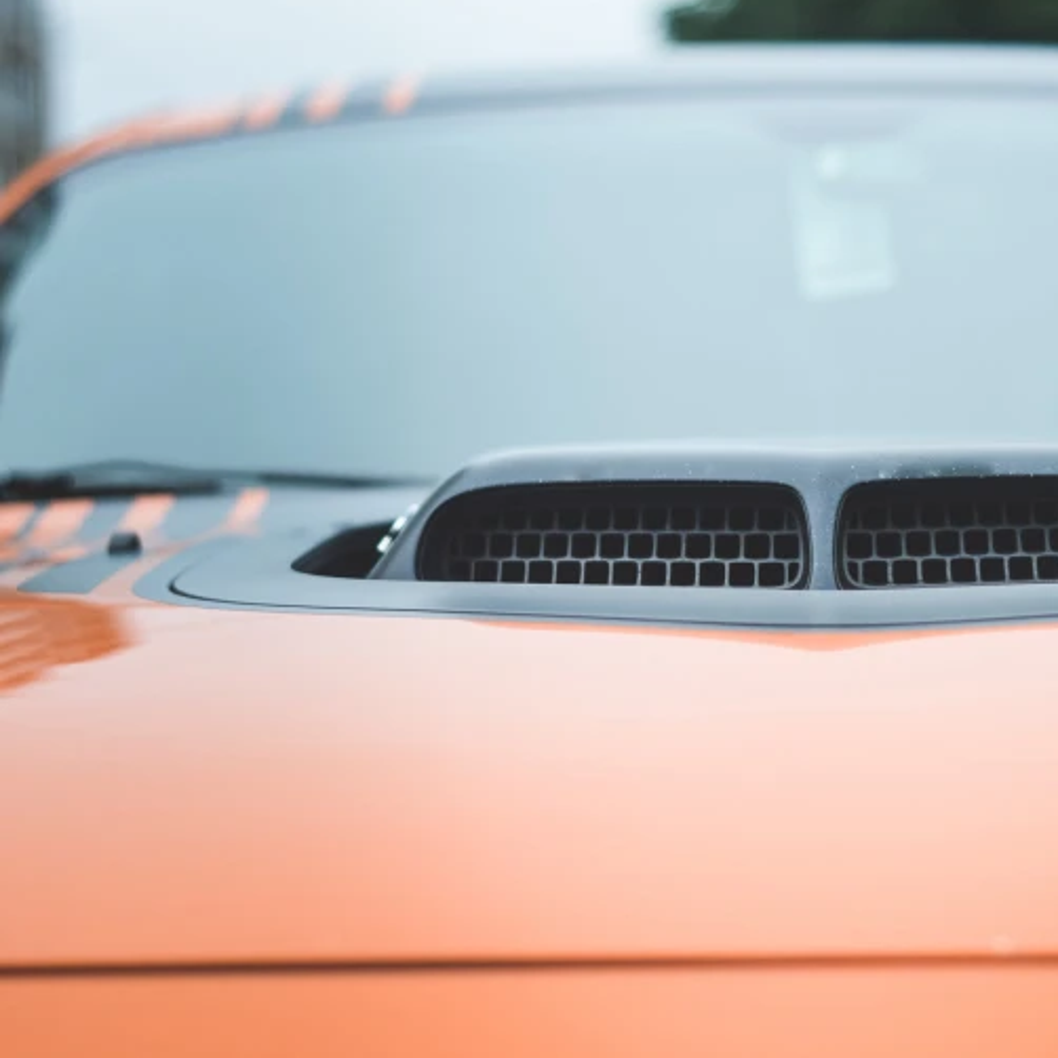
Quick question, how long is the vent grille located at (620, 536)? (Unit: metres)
0.26

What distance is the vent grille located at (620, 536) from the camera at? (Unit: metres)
2.13

